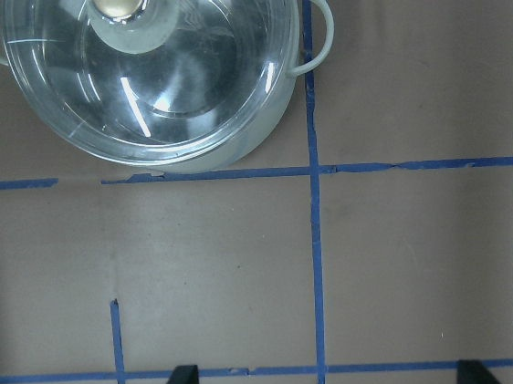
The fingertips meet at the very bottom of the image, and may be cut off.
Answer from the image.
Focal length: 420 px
fingertip plane to the lid at column 144, row 82:
29.3 cm
the lid at column 144, row 82 offset left or right of the gripper:
Left: 16.8 cm
